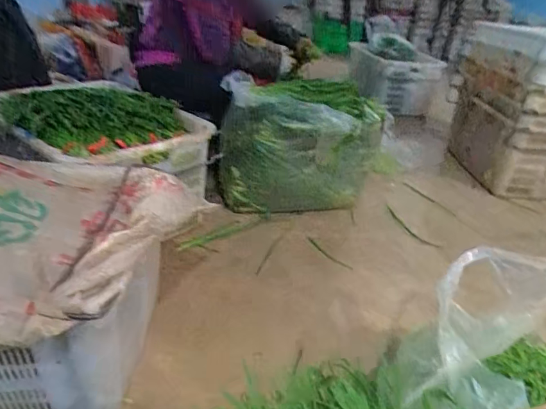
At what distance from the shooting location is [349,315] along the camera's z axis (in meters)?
1.19

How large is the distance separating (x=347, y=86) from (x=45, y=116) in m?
0.96

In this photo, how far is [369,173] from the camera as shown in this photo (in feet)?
5.48

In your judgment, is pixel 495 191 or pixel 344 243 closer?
pixel 344 243

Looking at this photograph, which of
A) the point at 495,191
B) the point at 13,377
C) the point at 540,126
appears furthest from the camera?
the point at 495,191

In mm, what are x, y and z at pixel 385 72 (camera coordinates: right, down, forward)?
(684, -807, 2550)

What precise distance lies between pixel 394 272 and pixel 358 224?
11.97 inches

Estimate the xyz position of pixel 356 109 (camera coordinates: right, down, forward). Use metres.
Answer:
(0.325, -0.369, 1.638)

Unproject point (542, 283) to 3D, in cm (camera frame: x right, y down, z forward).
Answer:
(55.3, 16.3, 84.3)

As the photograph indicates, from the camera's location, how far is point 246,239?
1.42 metres

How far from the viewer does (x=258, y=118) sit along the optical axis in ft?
4.65

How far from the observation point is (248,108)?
1.40m

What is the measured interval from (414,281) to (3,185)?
1099mm

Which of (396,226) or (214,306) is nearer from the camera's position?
(214,306)

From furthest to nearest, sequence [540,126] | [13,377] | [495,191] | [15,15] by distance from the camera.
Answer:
[495,191] → [540,126] → [15,15] → [13,377]

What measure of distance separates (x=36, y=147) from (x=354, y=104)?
107.7 centimetres

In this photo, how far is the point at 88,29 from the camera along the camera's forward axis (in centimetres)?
216.3

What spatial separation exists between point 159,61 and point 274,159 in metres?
0.81

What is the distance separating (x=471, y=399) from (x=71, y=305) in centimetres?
65.1

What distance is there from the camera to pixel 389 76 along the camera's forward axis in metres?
2.63

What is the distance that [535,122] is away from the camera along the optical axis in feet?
5.28

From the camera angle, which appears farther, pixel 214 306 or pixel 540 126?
pixel 540 126

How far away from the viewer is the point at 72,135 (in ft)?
3.58
